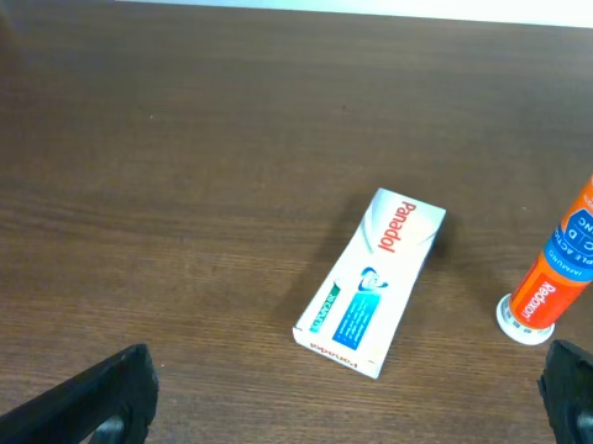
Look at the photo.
### What does the white-and-blue Panadol box measure across in cm? A rough figure will do.
5 cm

